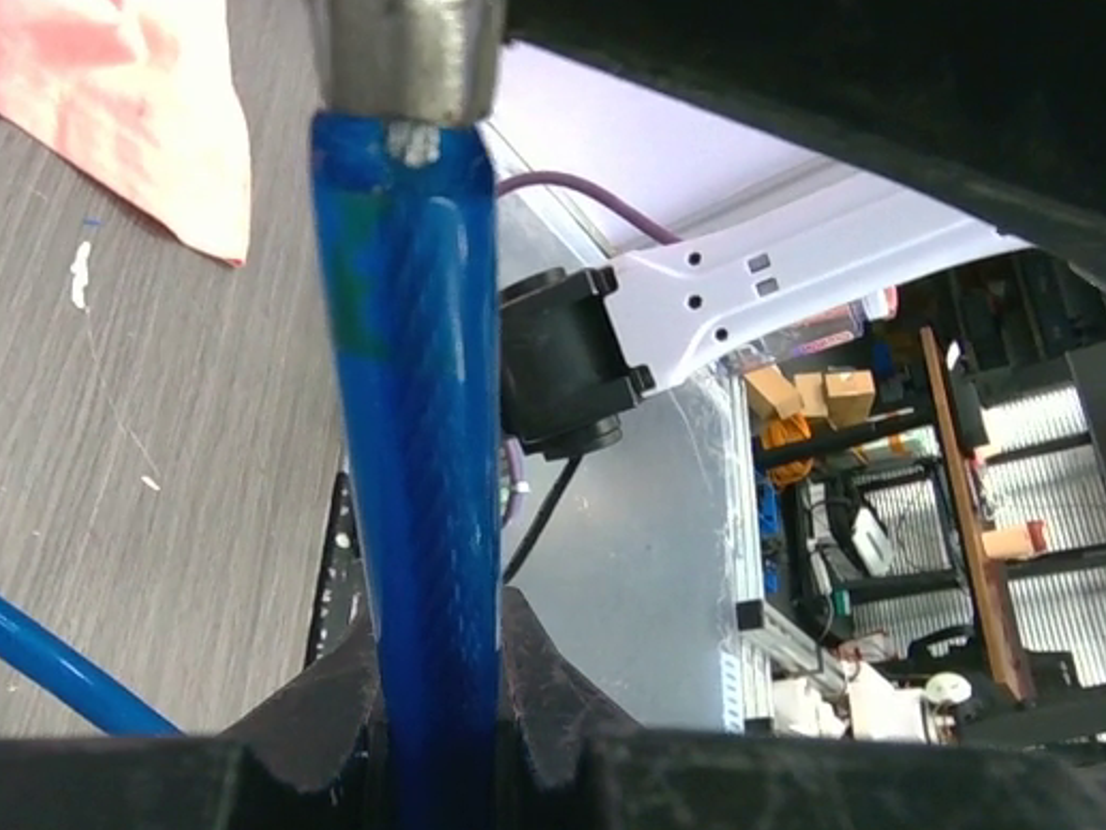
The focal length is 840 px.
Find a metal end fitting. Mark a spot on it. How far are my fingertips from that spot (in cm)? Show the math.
Where the fingertips would meet: at (439, 598), depth ~ 14.9 cm
Metal end fitting: at (405, 54), depth ~ 4.8 cm
Ahead = object depth - fingertip depth = 4.8 - 14.9 = -10.1 cm
Right of the fingertips ~ 0.0 cm
Down from the fingertips ~ -4.3 cm
Total distance = sqrt(ahead**2 + right**2 + down**2) = sqrt((-10.1)**2 + 0.0**2 + (-4.3)**2) = 11.0 cm
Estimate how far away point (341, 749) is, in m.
0.08
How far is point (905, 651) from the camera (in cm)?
366.9
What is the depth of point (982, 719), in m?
0.93
